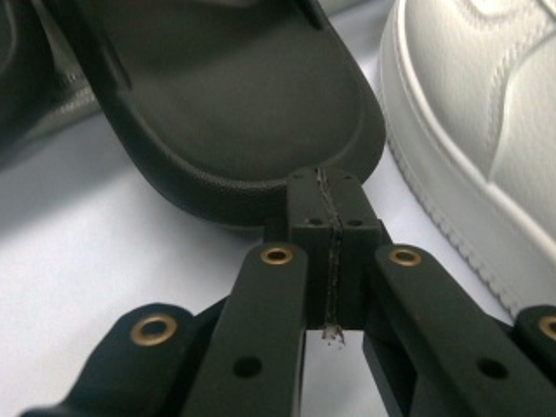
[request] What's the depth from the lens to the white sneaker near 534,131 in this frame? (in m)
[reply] 0.099 m.
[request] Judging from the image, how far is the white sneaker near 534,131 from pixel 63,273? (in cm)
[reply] 15.3 cm.
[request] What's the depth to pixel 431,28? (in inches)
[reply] 5.3 in.
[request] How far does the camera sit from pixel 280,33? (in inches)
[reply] 6.3 in.
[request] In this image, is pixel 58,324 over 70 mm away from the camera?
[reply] Yes.
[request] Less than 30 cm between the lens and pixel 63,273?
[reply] Yes.
